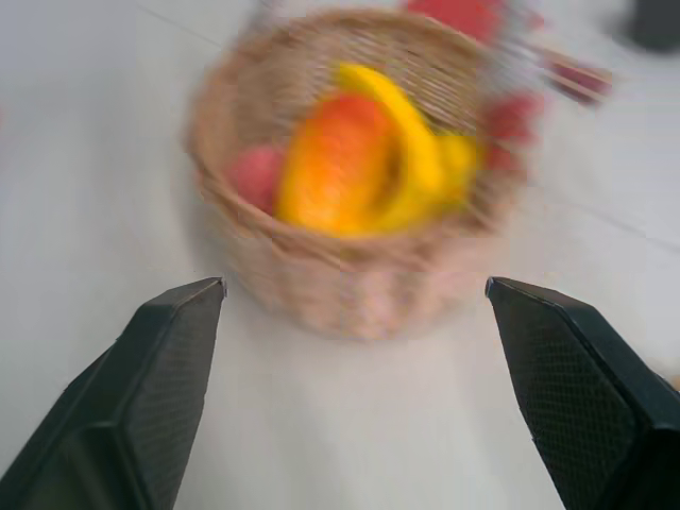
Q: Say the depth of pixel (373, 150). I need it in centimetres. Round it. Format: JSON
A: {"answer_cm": 25}
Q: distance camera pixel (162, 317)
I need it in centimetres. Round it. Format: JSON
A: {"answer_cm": 7}
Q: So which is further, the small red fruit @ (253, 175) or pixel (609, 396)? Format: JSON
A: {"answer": "small red fruit @ (253, 175)"}
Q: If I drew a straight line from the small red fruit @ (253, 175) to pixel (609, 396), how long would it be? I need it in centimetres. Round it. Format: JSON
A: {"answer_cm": 22}
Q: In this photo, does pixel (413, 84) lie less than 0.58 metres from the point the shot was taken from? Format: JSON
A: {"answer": true}
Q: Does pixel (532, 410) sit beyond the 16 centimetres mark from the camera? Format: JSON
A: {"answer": false}
